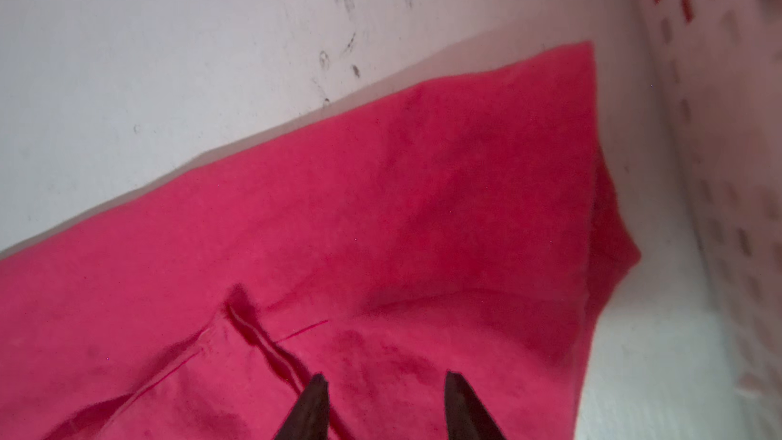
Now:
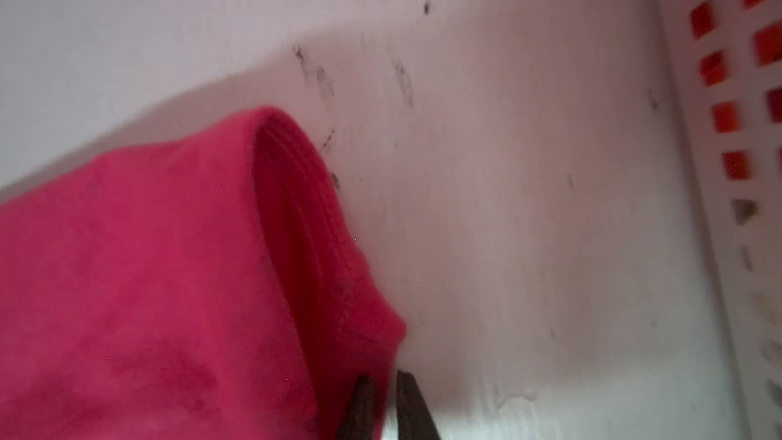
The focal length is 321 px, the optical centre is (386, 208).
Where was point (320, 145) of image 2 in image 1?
[346, 46]
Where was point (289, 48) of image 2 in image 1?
out of view
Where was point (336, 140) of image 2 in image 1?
[356, 41]
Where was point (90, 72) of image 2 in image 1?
[199, 16]
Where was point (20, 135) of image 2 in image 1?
[160, 63]
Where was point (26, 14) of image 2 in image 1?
out of view
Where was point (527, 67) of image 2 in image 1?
out of view
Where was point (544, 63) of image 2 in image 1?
out of view
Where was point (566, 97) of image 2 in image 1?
out of view
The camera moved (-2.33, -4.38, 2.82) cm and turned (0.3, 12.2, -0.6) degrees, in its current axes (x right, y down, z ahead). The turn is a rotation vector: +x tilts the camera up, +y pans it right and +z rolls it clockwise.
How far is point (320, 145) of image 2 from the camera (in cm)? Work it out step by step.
Same point in image 1: (346, 46)
Lens distortion: small, but non-square pixels can throw off triangulation
Depth by eye: about 9.7 cm
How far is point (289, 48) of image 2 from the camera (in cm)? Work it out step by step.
Same point in image 1: out of view, so can't triangulate
Depth by eye: about 9.6 cm
